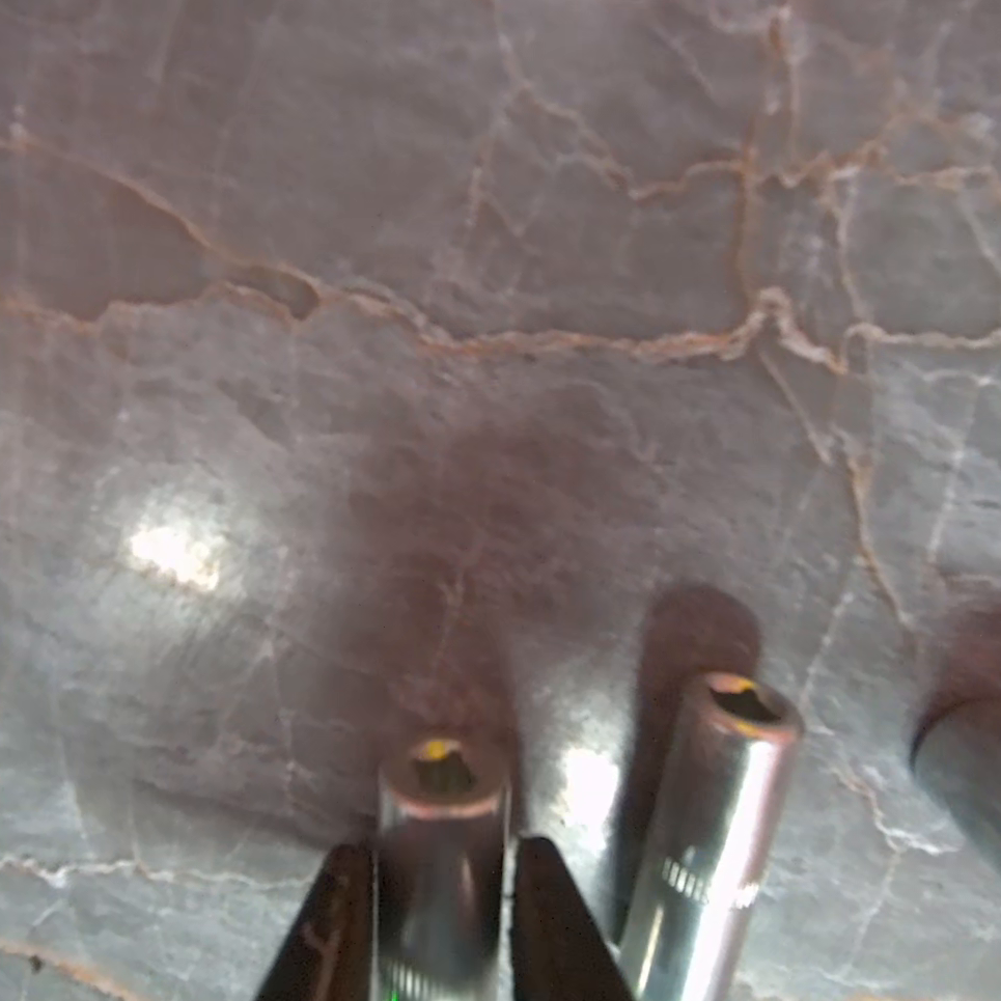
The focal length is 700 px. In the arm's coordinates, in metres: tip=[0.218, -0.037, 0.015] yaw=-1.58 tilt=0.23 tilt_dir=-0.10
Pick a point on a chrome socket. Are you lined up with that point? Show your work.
Chrome socket: at (439, 896)
Going straight down, the gripper lands at: (443, 875)
Gap right in the image ≈ 0.000 m
Gap up in the image ≈ 0.005 m, ignoring height (the point only appears below the landing spot because of the viewpoint)
Image right, in the arm's axes = (cos(yaw), sin(yaw)) = (cos(-1.58), sin(-1.58)) = (-0.009, -1.000)
Image up, in the arm's axes = (-sin(yaw), cos(yaw)) = (1.000, -0.009)
Move = gap right · image right + gap up · image up = 0.000 · (-0.009, -1.000) + 0.005 · (1.000, -0.009) = (0.005, 0.000) m
Goal = tip + move = (0.218, -0.037) + (0.005, 0.000) = (0.223, -0.037) m
Distance to move = √(0.005² + 0.000²) = 0.005 m
Lined up (within 0.02 m)? 0.005 < 0.02, so yes
